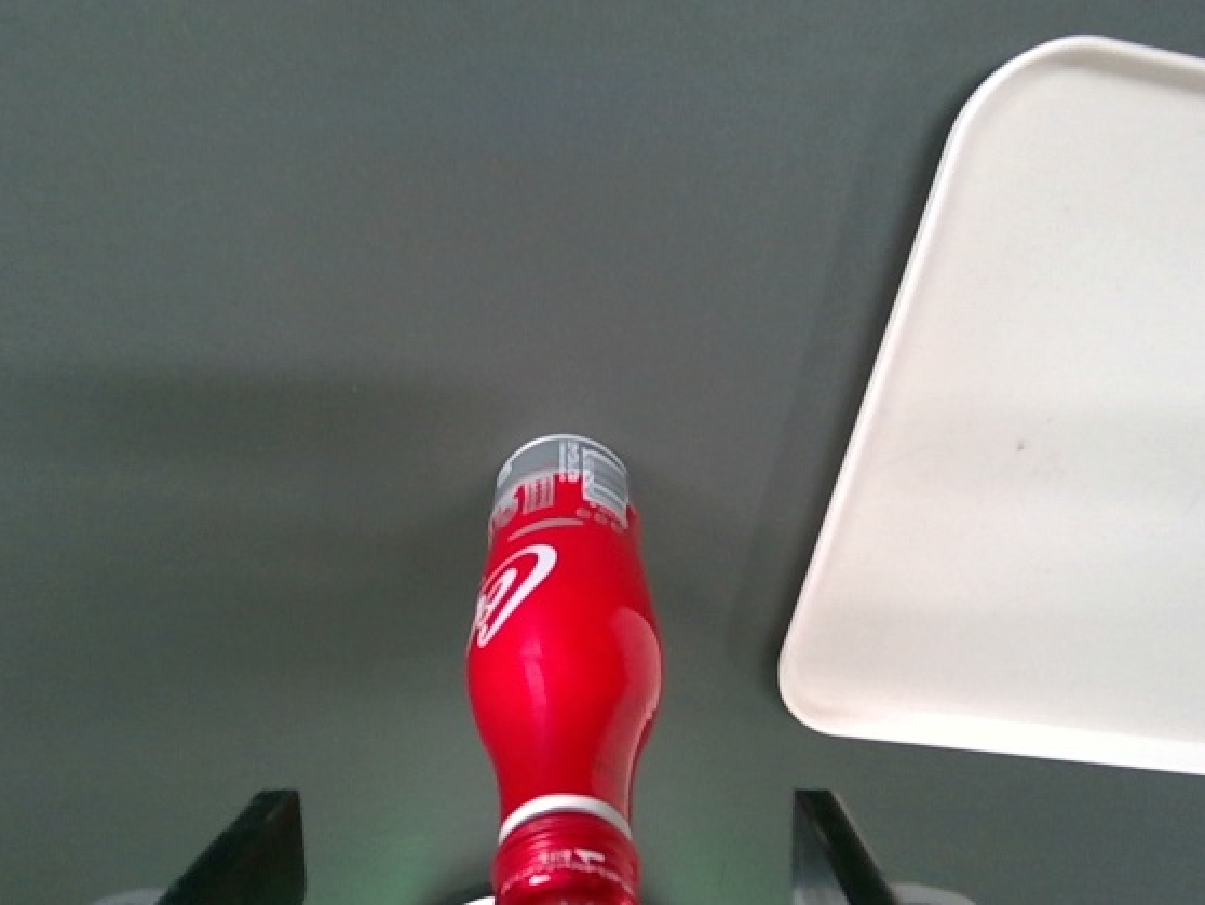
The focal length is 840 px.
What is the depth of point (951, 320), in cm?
29.2
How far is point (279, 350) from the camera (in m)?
0.285
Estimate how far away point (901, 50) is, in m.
0.254
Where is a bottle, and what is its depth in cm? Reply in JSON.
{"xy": [564, 657], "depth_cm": 19.3}
